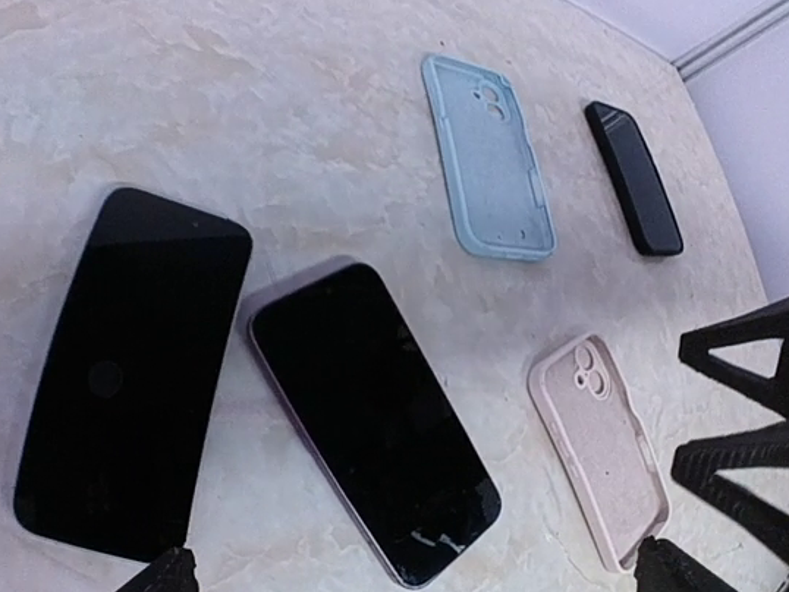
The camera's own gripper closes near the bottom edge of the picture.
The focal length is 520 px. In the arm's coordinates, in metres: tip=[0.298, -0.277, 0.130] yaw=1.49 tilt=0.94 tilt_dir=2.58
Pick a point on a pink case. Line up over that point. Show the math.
Pink case: pixel (577, 384)
Where the gripper would land: (256, 537)
Gap right in the picture ≈ 0.194 m
Gap up in the picture ≈ 0.082 m
Picture right, in the arm's axes = (cos(yaw), sin(yaw)) = (cos(1.49), sin(1.49)) = (0.081, 0.997)
Picture up, in the arm's axes = (-sin(yaw), cos(yaw)) = (-0.997, 0.081)
Move = gap right * picture right + gap up * picture up = 0.194 * (0.081, 0.997) + 0.082 * (-0.997, 0.081) = (-0.066, 0.200) m
Target = tip + move = (0.298, -0.277) + (-0.066, 0.200) = (0.232, -0.077) m
Distance to move = sqrt((-0.066)^2 + 0.200^2) = 0.211 m
Lined up before moving (within 0.02 m)? 0.211 >= 0.02, so no
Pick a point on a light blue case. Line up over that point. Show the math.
Light blue case: pixel (502, 219)
Where the gripper would land: (256, 537)
Gap right in the picture ≈ 0.140 m
Gap up in the picture ≈ 0.182 m
Picture right, in the arm's axes = (cos(yaw), sin(yaw)) = (cos(1.49), sin(1.49)) = (0.081, 0.997)
Picture up, in the arm's axes = (-sin(yaw), cos(yaw)) = (-0.997, 0.081)
Move = gap right * picture right + gap up * picture up = 0.140 * (0.081, 0.997) + 0.182 * (-0.997, 0.081) = (-0.170, 0.154) m
Target = tip + move = (0.298, -0.277) + (-0.170, 0.154) = (0.128, -0.123) m
Distance to move = sqrt((-0.170)^2 + 0.154^2) = 0.229 m
Lined up before moving (within 0.02 m)? 0.229 >= 0.02, so no
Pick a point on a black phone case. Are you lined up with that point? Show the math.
Black phone case: pixel (648, 216)
Where the gripper would land: (256, 537)
Gap right in the picture ≈ 0.309 m
Gap up in the picture ≈ 0.237 m
Picture right, in the arm's axes = (cos(yaw), sin(yaw)) = (cos(1.49), sin(1.49)) = (0.081, 0.997)
Picture up, in the arm's axes = (-sin(yaw), cos(yaw)) = (-0.997, 0.081)
Move = gap right * picture right + gap up * picture up = 0.309 * (0.081, 0.997) + 0.237 * (-0.997, 0.081) = (-0.211, 0.327) m
Target = tip + move = (0.298, -0.277) + (-0.211, 0.327) = (0.087, 0.050) m
Distance to move = sqrt((-0.211)^2 + 0.327^2) = 0.389 m
Lined up (within 0.02 m)? 0.389 >= 0.02, so no
